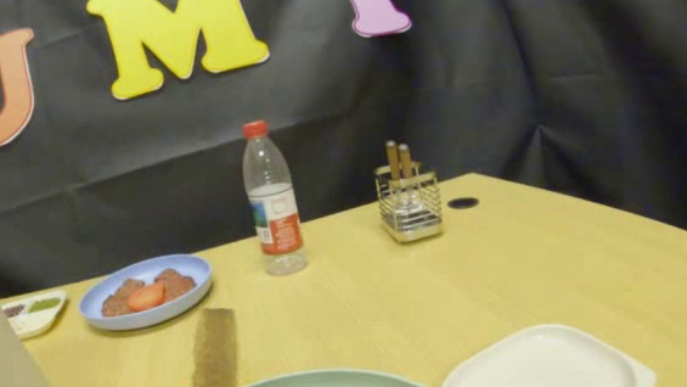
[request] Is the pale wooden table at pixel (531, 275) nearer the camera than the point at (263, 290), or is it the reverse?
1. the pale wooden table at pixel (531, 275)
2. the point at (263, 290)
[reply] 1.
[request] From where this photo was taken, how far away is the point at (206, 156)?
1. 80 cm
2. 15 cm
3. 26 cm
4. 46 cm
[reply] 1.
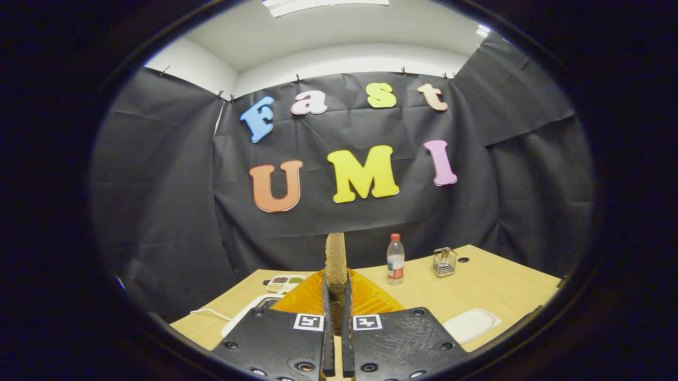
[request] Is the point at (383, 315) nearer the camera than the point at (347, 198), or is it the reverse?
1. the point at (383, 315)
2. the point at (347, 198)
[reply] 1.
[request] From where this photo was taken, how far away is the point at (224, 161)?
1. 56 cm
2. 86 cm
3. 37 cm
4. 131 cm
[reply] 2.
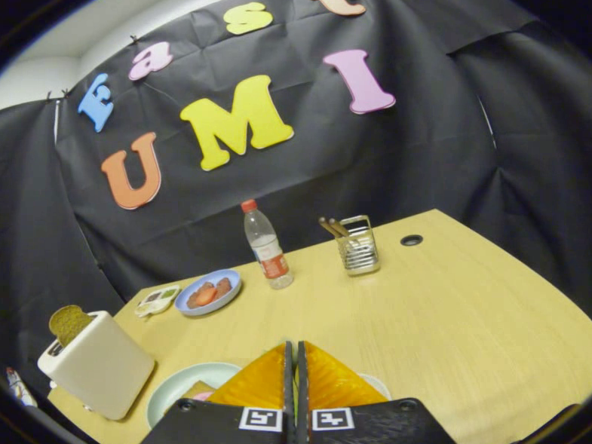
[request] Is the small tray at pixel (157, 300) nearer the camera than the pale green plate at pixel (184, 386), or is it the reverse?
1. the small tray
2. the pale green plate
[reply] 2.
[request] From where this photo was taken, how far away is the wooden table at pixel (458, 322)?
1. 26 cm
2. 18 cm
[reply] 1.
